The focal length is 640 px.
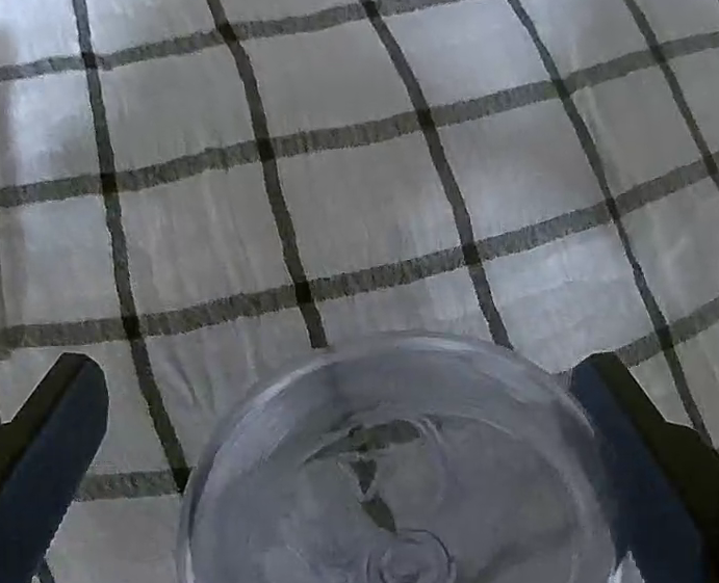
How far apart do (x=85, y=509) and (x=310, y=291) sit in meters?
0.105

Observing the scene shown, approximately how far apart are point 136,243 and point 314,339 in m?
0.068

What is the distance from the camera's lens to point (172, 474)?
193mm

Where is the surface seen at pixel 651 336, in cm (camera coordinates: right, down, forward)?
(10.7, 1.9, 21.8)

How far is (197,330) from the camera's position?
0.667 feet

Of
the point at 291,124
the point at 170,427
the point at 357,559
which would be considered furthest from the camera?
the point at 291,124

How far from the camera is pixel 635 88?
24.0 cm

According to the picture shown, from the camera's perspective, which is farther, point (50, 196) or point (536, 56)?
point (536, 56)

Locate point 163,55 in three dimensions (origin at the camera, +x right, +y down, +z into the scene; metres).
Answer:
(-0.074, -0.088, 0.222)

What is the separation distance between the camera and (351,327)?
0.686 feet

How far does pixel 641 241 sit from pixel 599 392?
15.0 cm

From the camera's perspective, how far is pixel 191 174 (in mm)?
213

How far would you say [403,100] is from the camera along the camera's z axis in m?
0.228

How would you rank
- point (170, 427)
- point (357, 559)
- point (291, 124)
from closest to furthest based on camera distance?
1. point (357, 559)
2. point (170, 427)
3. point (291, 124)

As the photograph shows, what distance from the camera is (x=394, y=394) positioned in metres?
0.089

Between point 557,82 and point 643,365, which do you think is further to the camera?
point 557,82

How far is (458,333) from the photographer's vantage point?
21.2 centimetres

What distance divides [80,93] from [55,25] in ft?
0.121

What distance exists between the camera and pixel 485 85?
233 mm

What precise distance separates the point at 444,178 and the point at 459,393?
14.4 cm

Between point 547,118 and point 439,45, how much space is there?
0.168ft

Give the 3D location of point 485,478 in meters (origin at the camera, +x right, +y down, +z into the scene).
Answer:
(0.018, 0.027, 0.087)

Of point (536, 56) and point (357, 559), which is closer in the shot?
point (357, 559)
